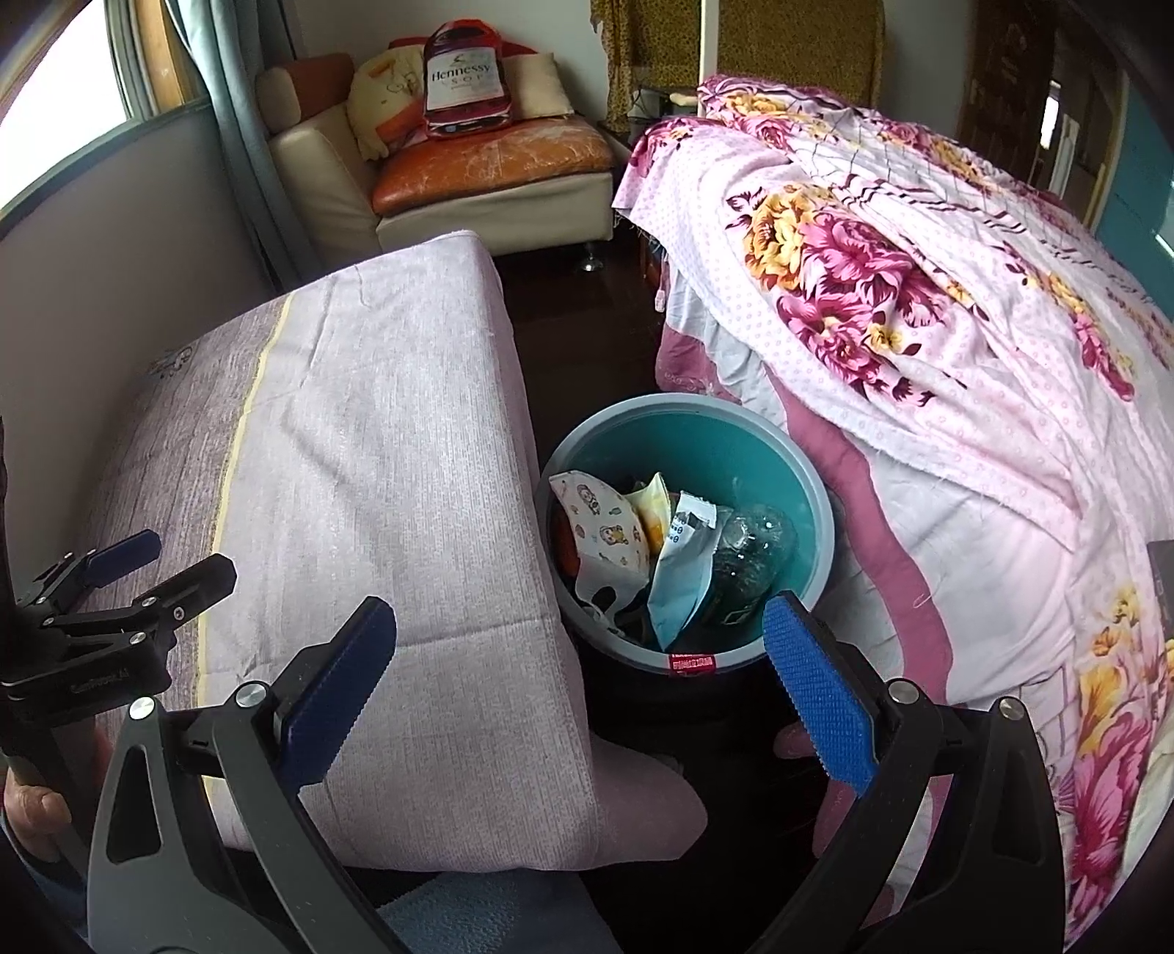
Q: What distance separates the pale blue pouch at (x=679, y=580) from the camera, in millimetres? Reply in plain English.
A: The distance from the camera to the pale blue pouch at (x=679, y=580) is 339 mm.
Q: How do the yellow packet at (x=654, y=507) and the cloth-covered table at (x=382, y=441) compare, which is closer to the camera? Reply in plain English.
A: Of the yellow packet at (x=654, y=507) and the cloth-covered table at (x=382, y=441), the one in front from the camera's view is the cloth-covered table.
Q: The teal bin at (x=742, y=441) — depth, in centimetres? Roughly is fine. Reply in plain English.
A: The range from the camera to the teal bin at (x=742, y=441) is 39 cm.
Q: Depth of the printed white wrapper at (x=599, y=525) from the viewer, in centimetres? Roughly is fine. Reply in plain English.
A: The distance from the camera to the printed white wrapper at (x=599, y=525) is 34 cm.
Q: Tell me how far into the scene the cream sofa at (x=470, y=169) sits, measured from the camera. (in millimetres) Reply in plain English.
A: Relative to the camera, the cream sofa at (x=470, y=169) sits at a depth of 929 mm.
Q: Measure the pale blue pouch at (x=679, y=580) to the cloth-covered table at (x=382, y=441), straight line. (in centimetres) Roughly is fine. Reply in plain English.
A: Measured in 3D, the distance from the pale blue pouch at (x=679, y=580) to the cloth-covered table at (x=382, y=441) is 25 cm.
